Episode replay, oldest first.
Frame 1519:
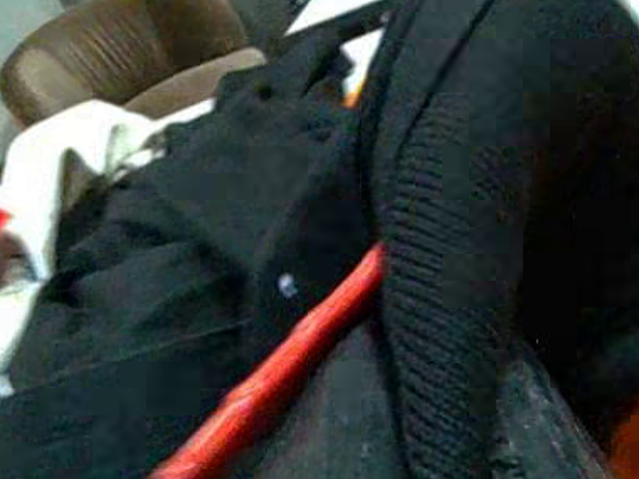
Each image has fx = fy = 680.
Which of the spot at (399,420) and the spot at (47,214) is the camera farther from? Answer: The spot at (47,214) lies farther out.
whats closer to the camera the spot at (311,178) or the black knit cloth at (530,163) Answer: It's the black knit cloth at (530,163).
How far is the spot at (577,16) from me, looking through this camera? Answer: About 0.086m from the camera.
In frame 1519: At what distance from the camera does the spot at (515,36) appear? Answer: Depth: 0.081m.
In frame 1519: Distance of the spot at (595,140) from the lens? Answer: Looks like 0.091m.
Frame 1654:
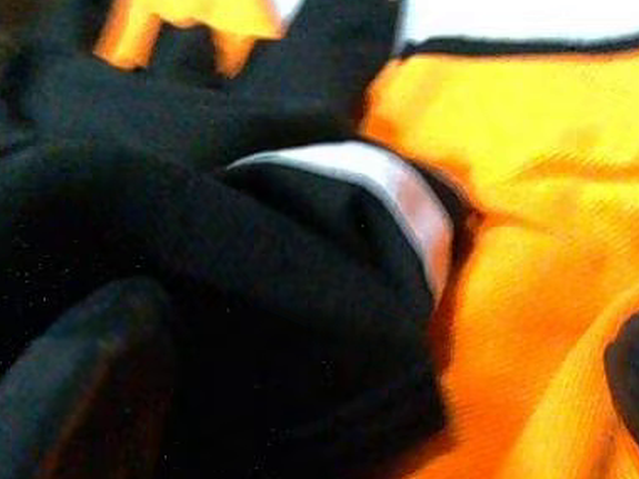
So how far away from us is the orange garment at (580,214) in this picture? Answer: Somewhere near 0.117m.
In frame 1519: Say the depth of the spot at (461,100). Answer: 0.075m.
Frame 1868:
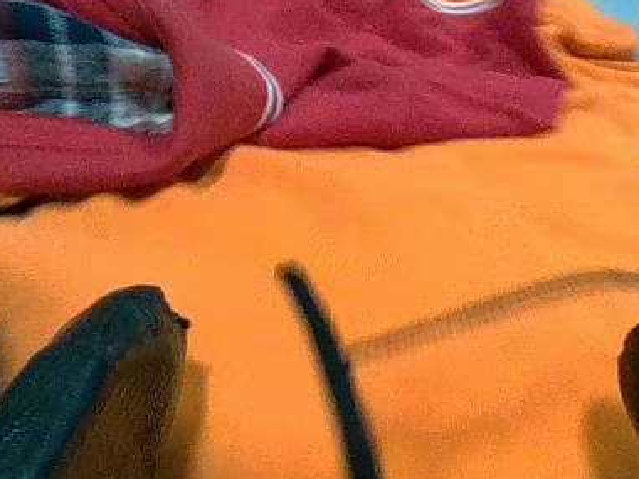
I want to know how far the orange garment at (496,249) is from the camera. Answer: Maybe 0.149m.
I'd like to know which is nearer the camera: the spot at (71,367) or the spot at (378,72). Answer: It looks like the spot at (71,367) is nearer.
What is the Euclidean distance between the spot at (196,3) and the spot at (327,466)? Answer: ~0.240m
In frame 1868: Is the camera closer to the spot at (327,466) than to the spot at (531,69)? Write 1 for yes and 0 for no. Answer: 1
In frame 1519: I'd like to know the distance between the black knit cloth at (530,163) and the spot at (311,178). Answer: Just about 0.040m.
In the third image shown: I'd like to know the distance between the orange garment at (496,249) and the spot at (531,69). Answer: Approximately 0.167m.
